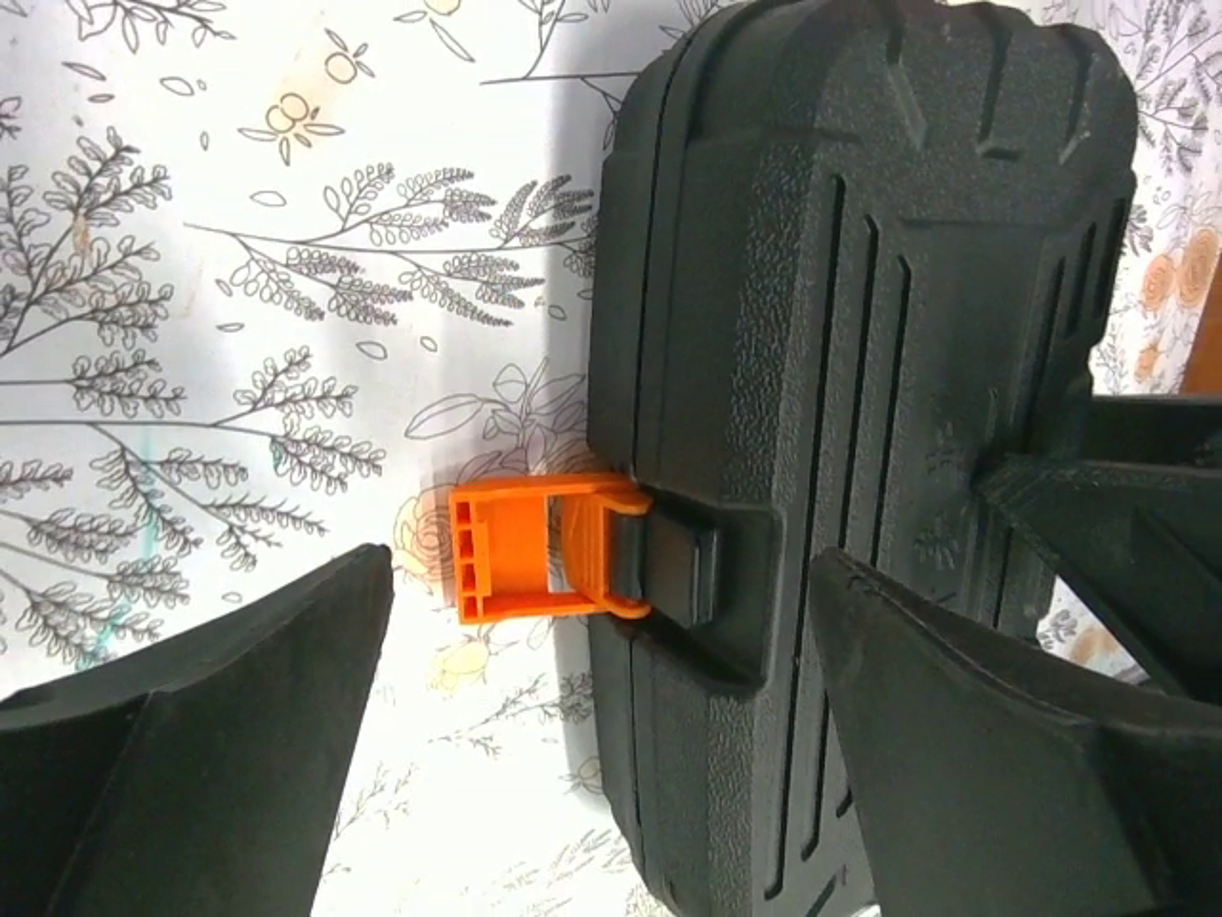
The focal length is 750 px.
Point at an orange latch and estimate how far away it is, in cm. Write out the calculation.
Position in the image: (499, 516)
Edges: (454, 551), (614, 545)
Size in pixels = sqrt((614 - 454)^2 + (551 - 545)^2) = 160 px
True size ≈ 4.0 cm
Distance from the camera = focal length * true size / size in pixels = 750 * 4.0 / 160 = 18.8 cm
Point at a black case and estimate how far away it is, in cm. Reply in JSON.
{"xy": [867, 199], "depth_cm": 14.6}
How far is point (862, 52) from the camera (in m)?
0.137
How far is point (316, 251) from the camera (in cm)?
15.7
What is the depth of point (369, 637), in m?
0.136
